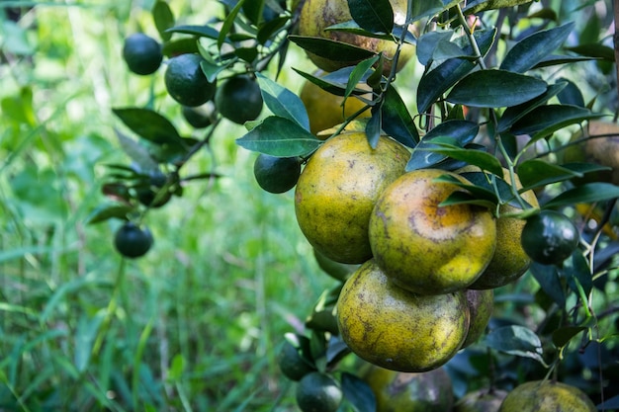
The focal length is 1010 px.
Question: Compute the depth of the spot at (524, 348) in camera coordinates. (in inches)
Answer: 27.9 inches

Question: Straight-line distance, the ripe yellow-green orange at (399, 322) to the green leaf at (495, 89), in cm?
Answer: 14.5 centimetres

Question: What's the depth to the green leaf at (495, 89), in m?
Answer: 0.584 metres

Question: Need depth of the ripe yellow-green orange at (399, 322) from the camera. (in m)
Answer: 0.561 metres

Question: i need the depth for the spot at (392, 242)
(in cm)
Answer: 53.3 centimetres

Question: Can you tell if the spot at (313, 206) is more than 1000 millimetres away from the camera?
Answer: Nope

